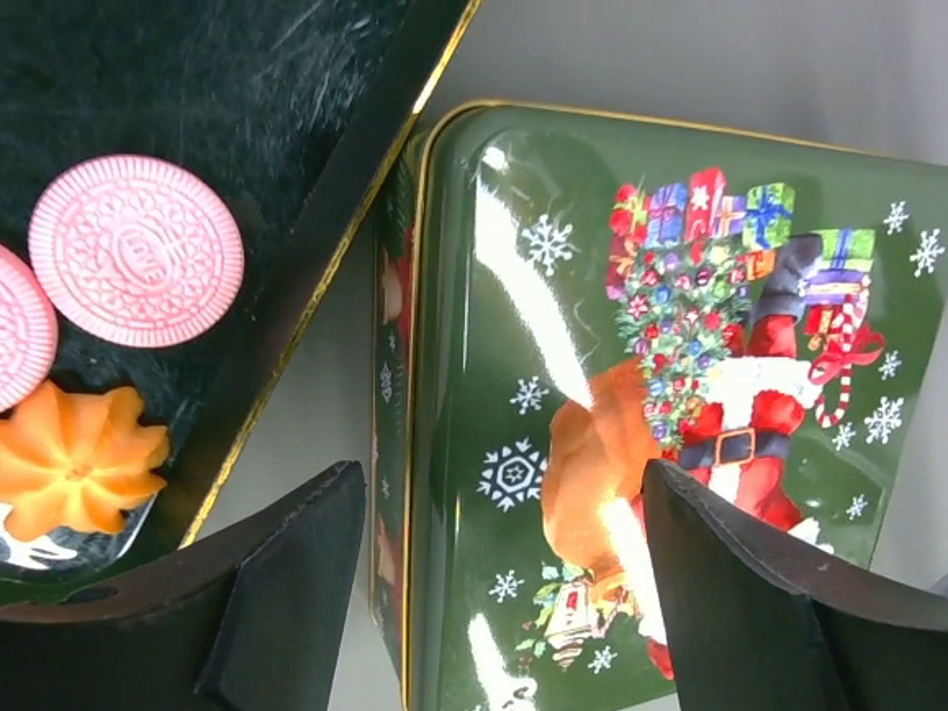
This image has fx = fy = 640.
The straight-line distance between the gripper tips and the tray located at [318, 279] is 0.066 meters.
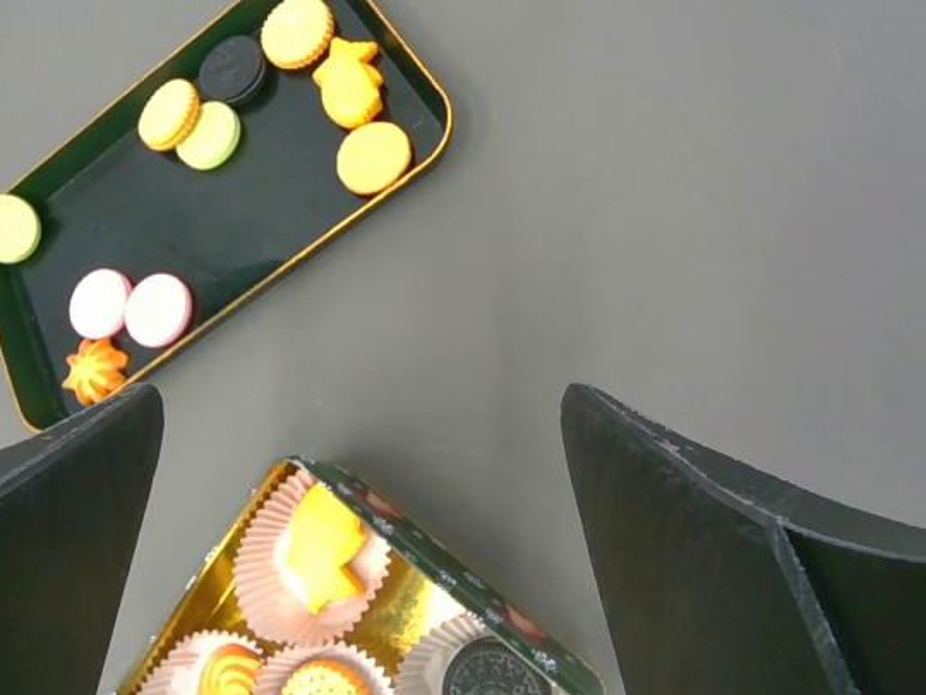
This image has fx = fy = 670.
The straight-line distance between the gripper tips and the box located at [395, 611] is 0.204 meters.
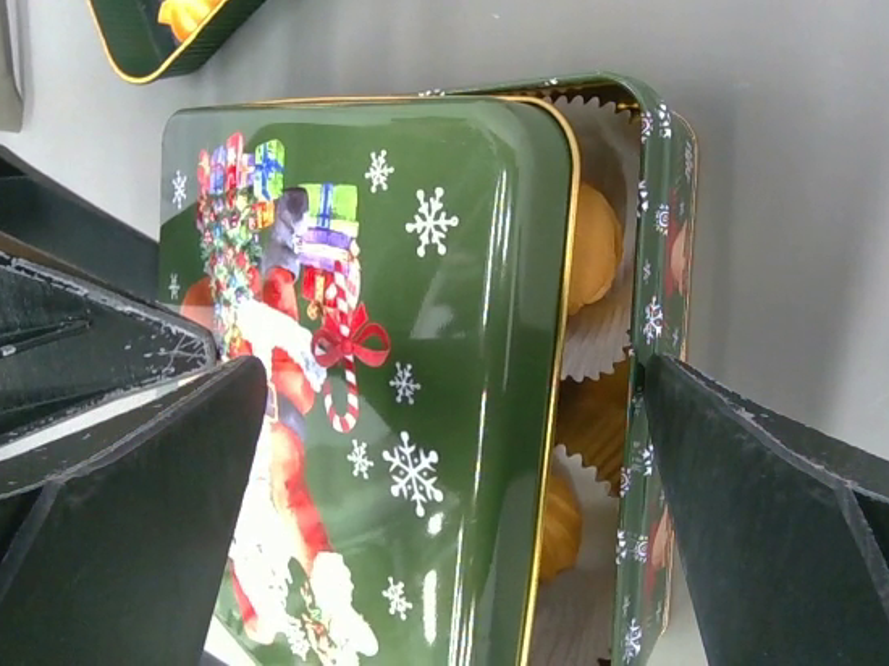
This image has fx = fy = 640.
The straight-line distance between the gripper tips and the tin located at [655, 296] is 0.049 meters.
